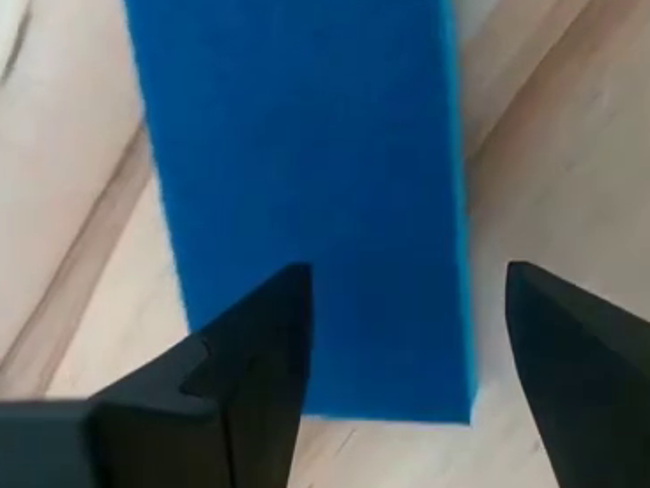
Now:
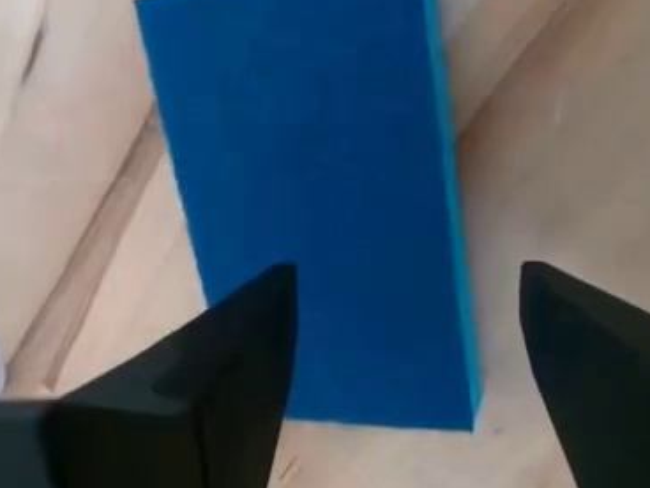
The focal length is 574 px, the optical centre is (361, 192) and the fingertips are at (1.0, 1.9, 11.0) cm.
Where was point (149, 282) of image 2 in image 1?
[138, 308]
